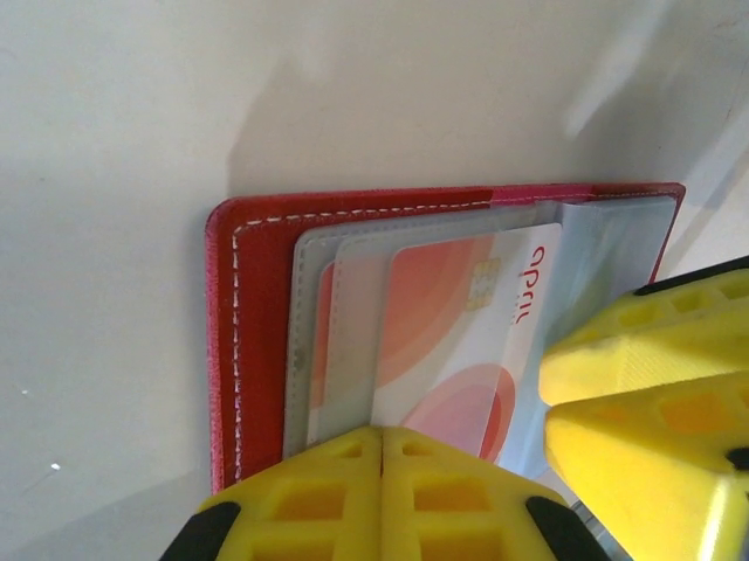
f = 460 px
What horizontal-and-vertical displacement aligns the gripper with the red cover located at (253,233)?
Move 19 mm left and 50 mm up to align with the red cover located at (253,233).
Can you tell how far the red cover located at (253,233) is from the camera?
About 66 mm from the camera.
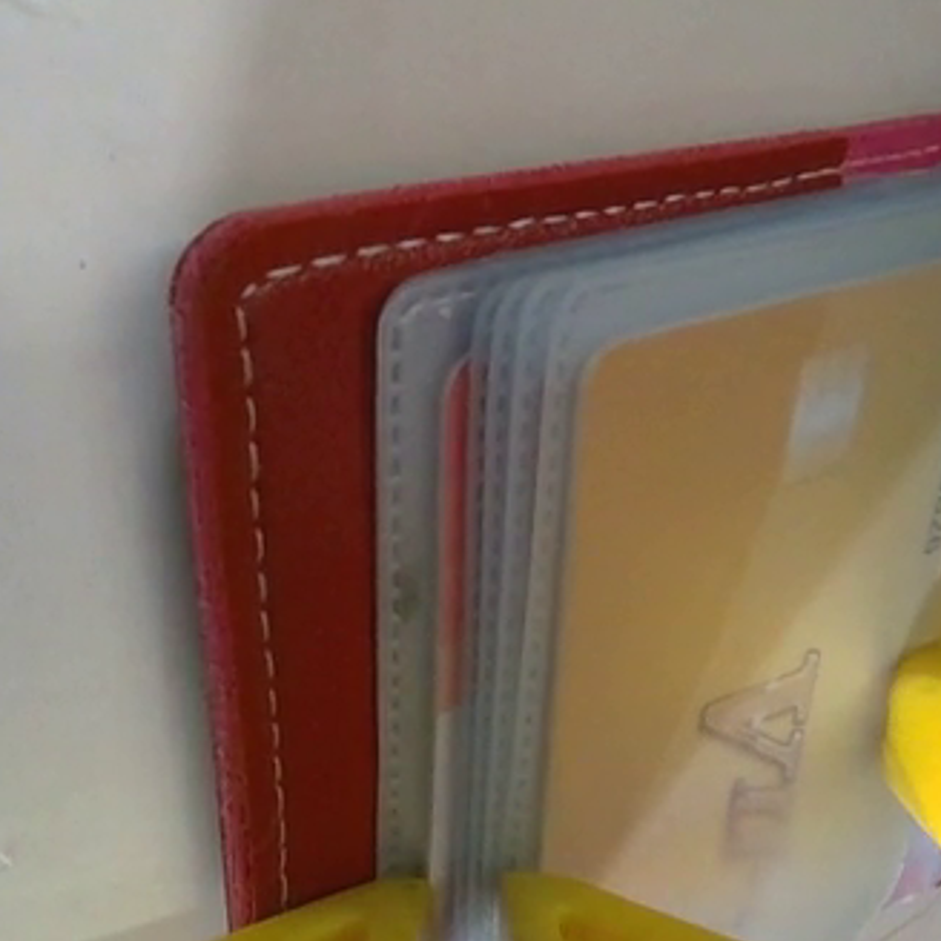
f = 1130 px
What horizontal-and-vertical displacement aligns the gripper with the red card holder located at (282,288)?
Move 11 mm left and 55 mm up to align with the red card holder located at (282,288).
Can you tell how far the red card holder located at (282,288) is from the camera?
About 66 mm from the camera.
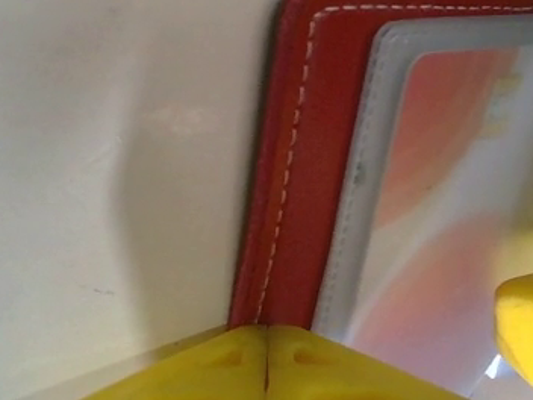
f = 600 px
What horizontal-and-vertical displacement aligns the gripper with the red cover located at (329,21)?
Move 7 mm right and 53 mm up to align with the red cover located at (329,21).
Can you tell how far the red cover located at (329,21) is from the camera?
About 72 mm from the camera.
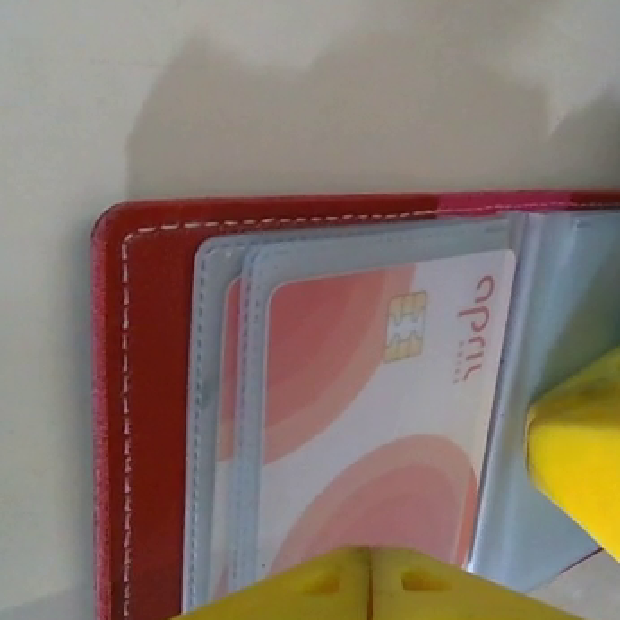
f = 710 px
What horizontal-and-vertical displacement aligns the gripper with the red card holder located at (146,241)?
Move 27 mm left and 44 mm up to align with the red card holder located at (146,241).
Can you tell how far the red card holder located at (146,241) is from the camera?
About 85 mm from the camera.
